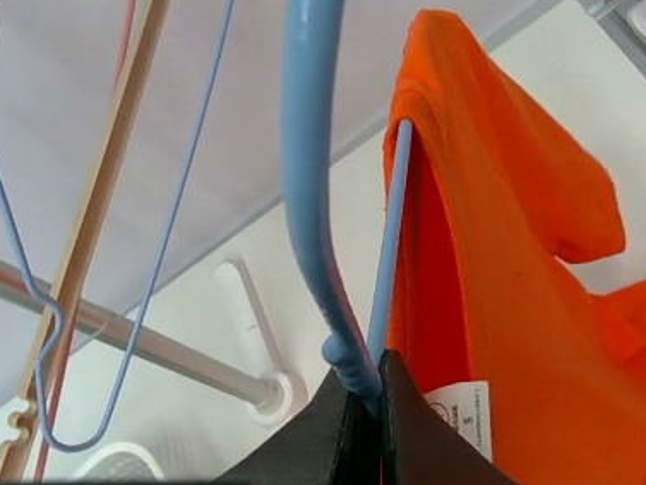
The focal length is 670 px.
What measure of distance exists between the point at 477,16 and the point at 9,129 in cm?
47.4

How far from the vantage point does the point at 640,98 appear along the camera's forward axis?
59.3 cm

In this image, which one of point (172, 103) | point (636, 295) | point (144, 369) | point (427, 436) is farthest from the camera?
point (144, 369)

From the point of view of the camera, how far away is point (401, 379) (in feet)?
0.397

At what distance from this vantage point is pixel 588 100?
62.2 cm

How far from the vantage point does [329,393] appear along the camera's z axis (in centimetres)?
11.4

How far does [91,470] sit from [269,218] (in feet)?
1.089

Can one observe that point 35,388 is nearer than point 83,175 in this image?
Yes

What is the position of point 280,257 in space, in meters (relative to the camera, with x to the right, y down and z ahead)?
(-0.047, 0.018, 0.765)

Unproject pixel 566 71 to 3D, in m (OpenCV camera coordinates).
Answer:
(0.239, -0.168, 0.648)

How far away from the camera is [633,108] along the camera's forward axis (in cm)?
59.1

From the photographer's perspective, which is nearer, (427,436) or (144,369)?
(427,436)

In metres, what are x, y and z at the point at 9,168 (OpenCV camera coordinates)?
(-0.304, -0.071, 0.683)

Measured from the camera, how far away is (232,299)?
759mm

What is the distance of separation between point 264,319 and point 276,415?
120 mm

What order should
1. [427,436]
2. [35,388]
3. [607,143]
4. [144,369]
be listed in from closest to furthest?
[427,436] → [35,388] → [607,143] → [144,369]

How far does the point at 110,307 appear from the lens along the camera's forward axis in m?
0.881

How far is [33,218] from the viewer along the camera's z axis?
73.7cm

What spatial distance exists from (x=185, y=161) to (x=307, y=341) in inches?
9.13

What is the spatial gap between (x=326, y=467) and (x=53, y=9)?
58.6 cm

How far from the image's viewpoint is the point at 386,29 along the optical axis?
2.257 ft

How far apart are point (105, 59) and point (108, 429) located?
43.6 cm

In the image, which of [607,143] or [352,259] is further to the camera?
[352,259]
